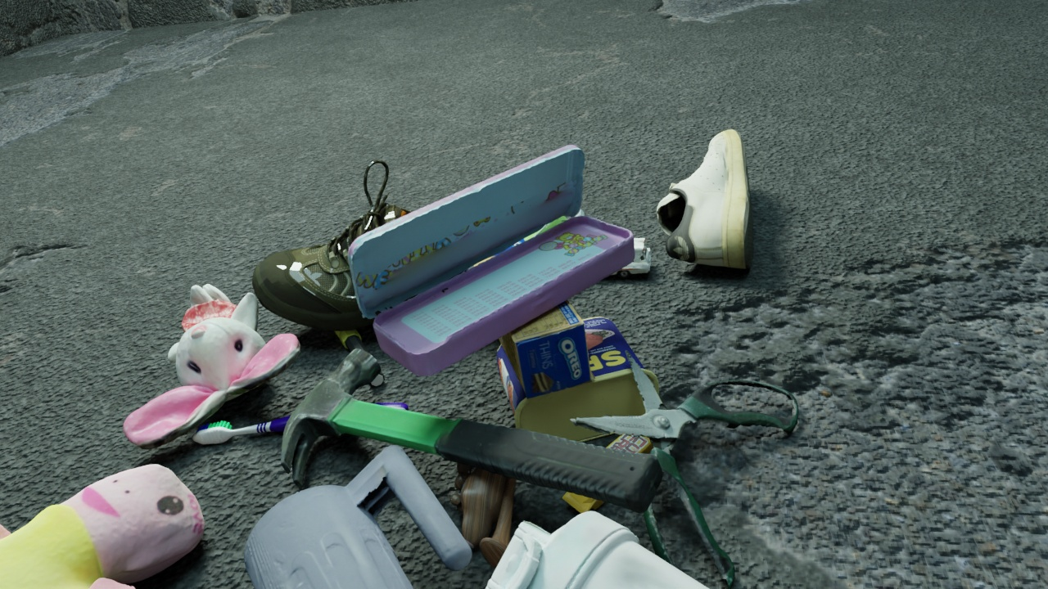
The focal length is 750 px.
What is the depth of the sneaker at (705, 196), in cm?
85.7
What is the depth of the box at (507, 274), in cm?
55.7
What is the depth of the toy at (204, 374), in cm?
70.2
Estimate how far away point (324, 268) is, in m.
0.680
